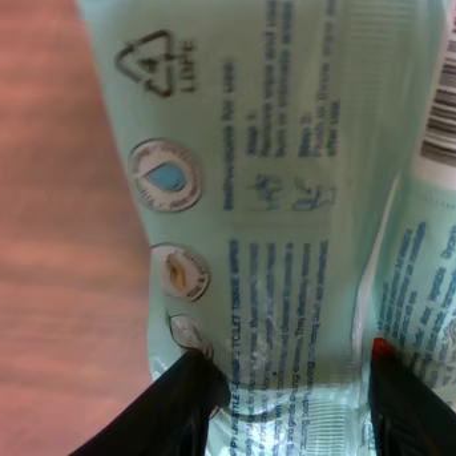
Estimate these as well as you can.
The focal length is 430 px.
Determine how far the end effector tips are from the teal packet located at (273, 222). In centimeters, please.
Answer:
That's about 3.6 centimeters.
